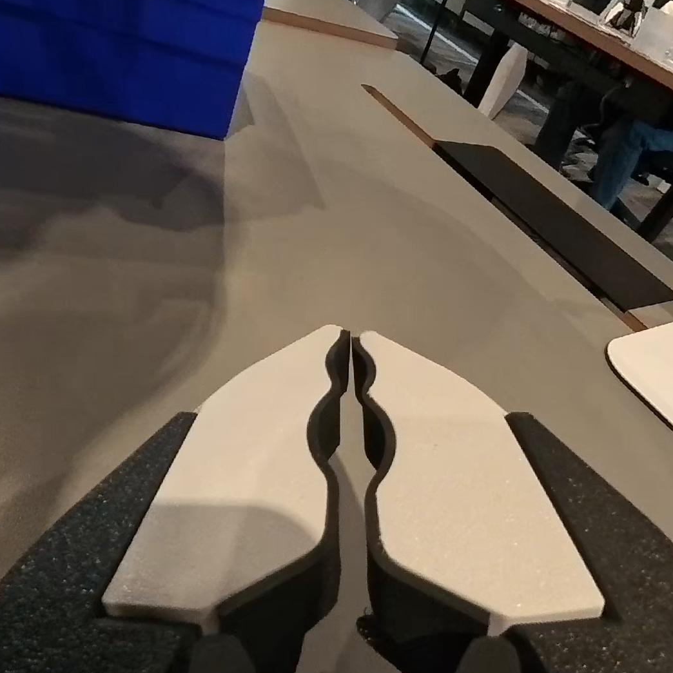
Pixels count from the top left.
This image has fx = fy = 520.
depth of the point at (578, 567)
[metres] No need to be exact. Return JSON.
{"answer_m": 0.06}
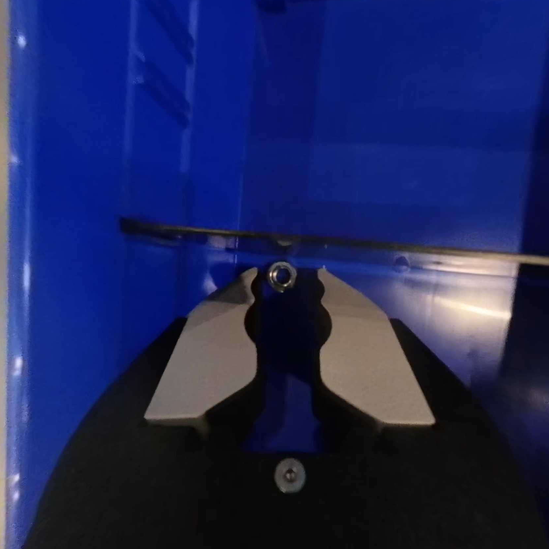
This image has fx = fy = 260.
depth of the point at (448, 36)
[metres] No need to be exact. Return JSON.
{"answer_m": 0.13}
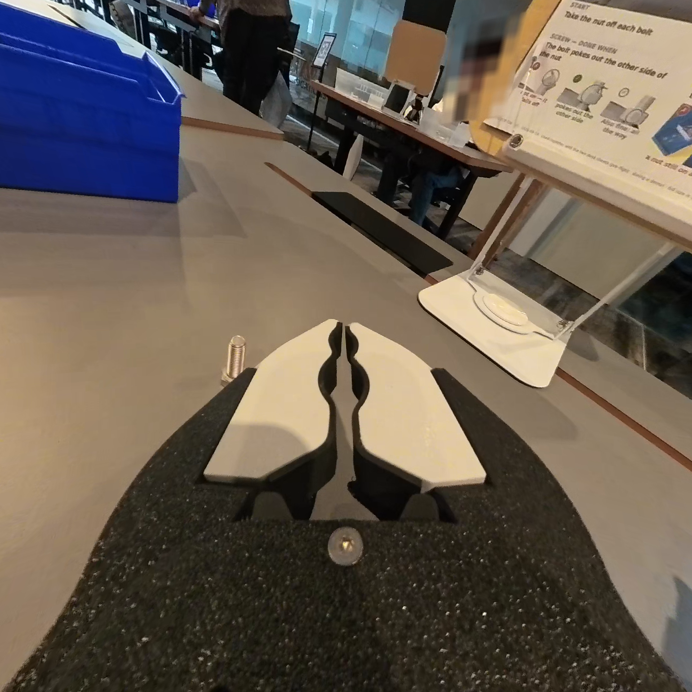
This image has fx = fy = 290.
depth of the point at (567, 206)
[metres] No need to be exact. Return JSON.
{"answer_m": 2.90}
